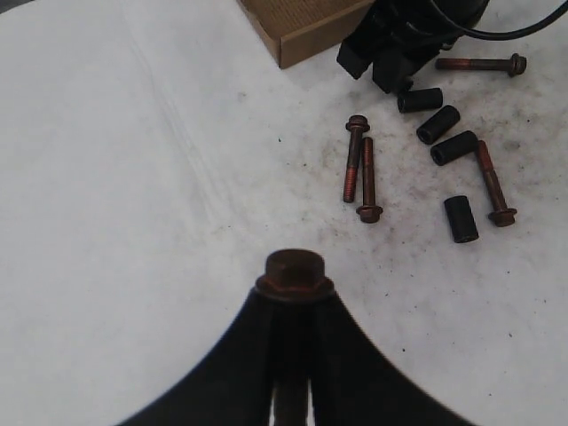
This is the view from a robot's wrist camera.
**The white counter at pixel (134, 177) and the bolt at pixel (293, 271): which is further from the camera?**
The white counter.

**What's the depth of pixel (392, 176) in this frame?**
About 14.1 inches.

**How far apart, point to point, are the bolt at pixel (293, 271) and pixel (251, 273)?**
About 9.2 inches.

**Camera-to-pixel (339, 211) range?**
About 13.8 inches.

